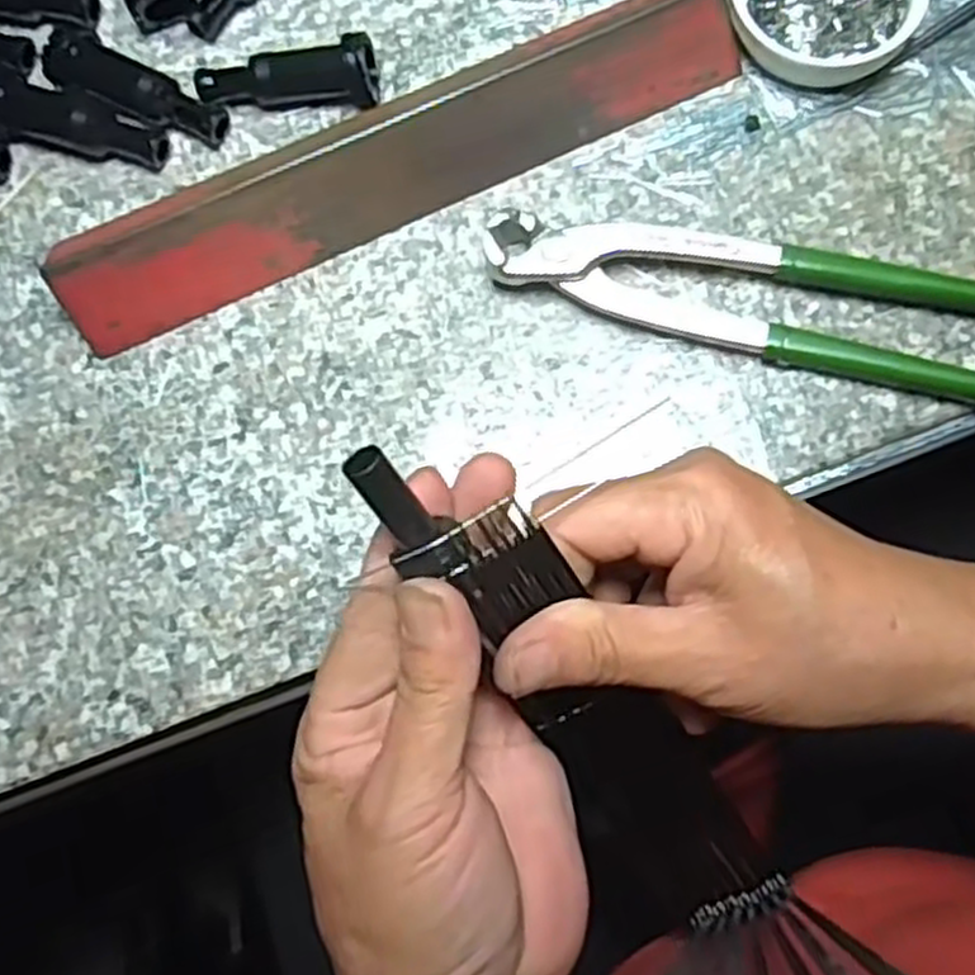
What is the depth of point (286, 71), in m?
0.352
